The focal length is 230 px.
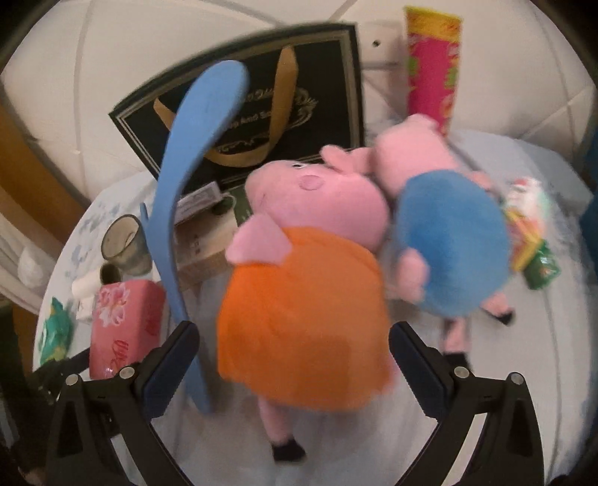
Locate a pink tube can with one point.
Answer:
[434,64]

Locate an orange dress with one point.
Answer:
(303, 318)

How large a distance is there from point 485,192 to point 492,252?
0.04 meters

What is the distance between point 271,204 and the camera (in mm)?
153

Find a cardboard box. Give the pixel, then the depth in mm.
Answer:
(202,247), 213 mm

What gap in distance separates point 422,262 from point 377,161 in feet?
0.33

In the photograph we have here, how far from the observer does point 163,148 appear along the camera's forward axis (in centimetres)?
22.1

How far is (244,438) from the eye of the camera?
0.15 meters

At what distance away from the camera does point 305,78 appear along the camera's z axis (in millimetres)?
178

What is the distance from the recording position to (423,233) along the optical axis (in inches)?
4.73

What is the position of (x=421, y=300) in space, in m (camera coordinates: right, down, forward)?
(0.078, 0.028, 0.123)

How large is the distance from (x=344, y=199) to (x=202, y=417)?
222 mm

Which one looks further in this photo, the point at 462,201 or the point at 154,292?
the point at 154,292

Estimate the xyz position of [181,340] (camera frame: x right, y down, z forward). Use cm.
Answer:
(-4.9, 3.8, 8.8)

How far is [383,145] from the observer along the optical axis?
0.552 ft

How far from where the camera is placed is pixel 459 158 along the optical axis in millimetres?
243

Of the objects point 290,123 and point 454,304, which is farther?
point 290,123

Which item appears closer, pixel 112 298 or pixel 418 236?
pixel 418 236

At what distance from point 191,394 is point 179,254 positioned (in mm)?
138

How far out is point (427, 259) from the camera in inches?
4.55
